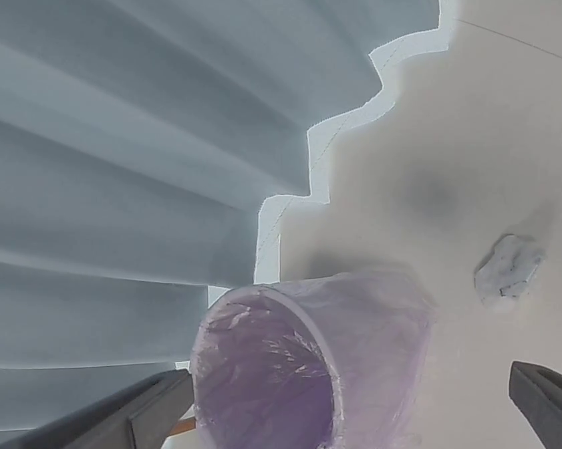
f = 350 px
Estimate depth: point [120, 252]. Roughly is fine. ~485 mm.
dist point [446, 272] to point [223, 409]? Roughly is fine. ~359 mm.
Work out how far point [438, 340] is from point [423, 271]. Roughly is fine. ~107 mm.
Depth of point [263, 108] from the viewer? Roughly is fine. ~559 mm.
